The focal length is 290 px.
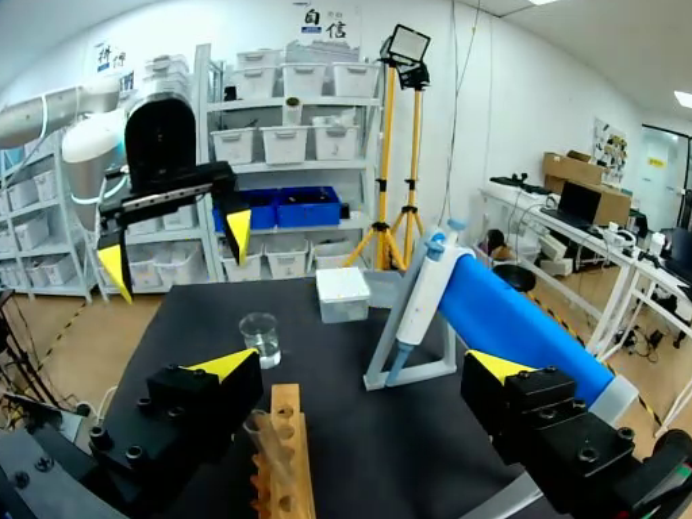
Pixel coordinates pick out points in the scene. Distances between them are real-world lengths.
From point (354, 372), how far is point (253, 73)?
1.821 m

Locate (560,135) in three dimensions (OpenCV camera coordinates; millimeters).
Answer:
(2512, -1468, 2433)

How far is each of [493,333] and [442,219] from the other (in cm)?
257.8

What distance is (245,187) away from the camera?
88.01 inches

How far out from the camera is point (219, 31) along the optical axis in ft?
5.234

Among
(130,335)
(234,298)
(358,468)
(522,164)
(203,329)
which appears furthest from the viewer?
(522,164)

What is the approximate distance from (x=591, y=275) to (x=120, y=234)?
142.70 inches

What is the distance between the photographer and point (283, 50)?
1.756m

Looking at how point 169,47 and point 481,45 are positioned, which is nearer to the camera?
point 169,47

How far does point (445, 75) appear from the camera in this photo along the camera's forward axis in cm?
203.3

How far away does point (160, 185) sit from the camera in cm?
20.9

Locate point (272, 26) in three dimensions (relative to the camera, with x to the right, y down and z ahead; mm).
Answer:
(-631, -1859, 1667)

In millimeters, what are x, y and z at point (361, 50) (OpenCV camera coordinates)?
(98, -1702, 1875)

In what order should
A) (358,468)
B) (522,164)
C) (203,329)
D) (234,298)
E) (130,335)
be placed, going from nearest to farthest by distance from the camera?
(358,468), (203,329), (234,298), (130,335), (522,164)

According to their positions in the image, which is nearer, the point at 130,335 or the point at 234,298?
the point at 234,298

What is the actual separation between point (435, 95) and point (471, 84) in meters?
0.421

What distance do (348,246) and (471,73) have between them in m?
1.994

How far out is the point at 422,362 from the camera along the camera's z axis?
0.487 metres

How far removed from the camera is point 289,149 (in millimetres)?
1611

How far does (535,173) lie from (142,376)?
3529 millimetres

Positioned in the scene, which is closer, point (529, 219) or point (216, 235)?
point (216, 235)

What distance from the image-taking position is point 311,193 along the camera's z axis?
2205mm

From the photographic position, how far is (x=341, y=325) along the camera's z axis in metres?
0.597
